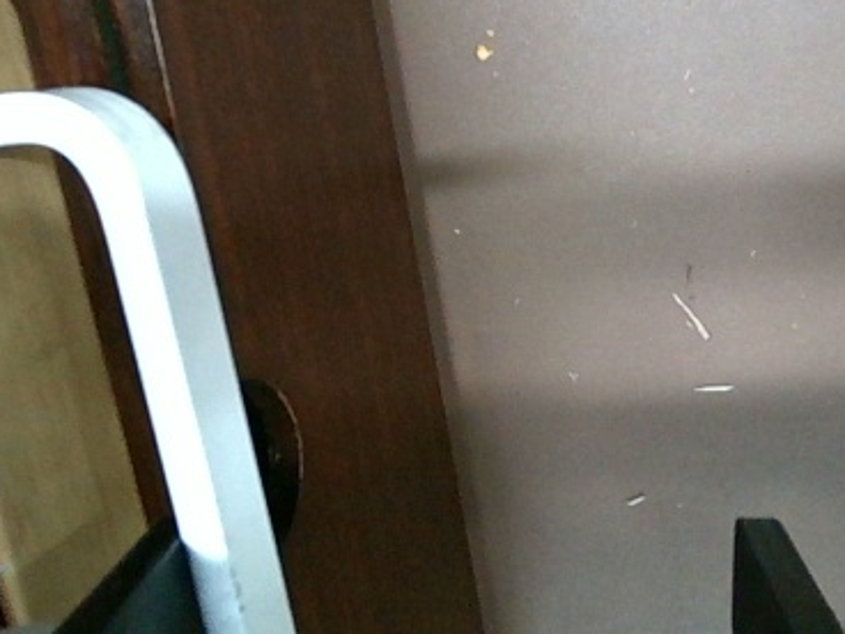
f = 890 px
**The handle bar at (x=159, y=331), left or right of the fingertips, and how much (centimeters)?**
4.1 cm to the left or so.

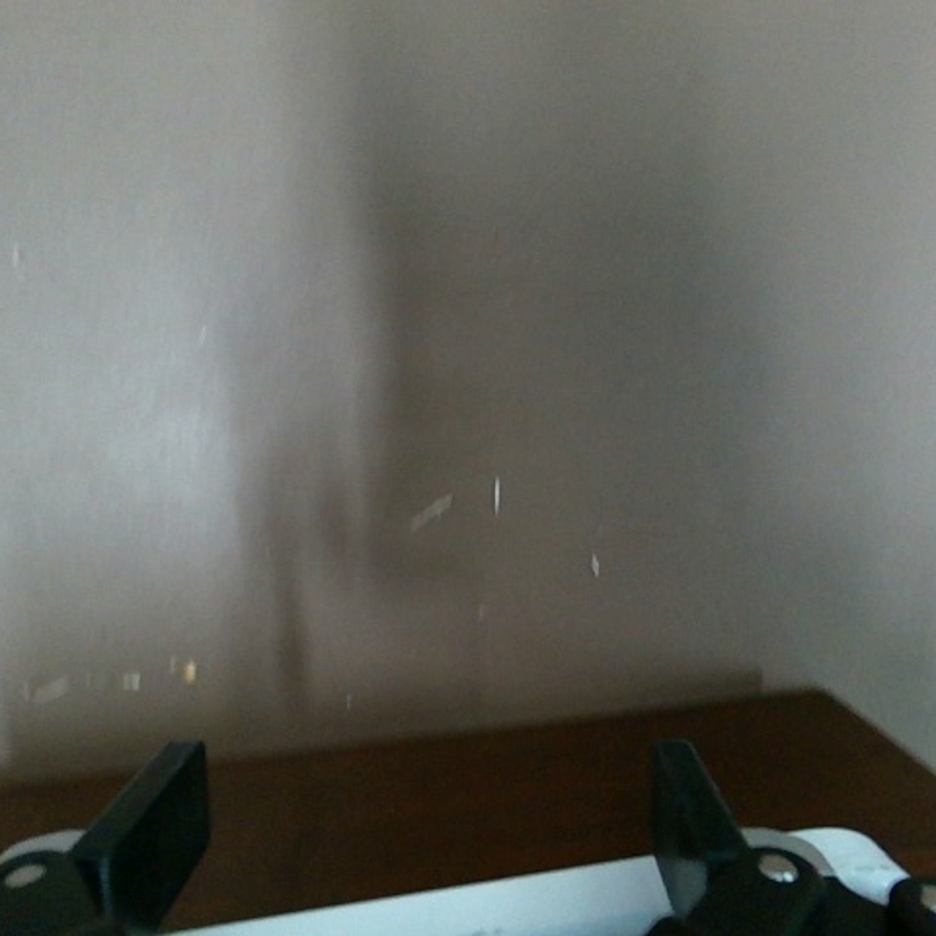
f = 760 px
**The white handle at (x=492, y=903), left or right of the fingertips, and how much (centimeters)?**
1.4 cm to the right or so.

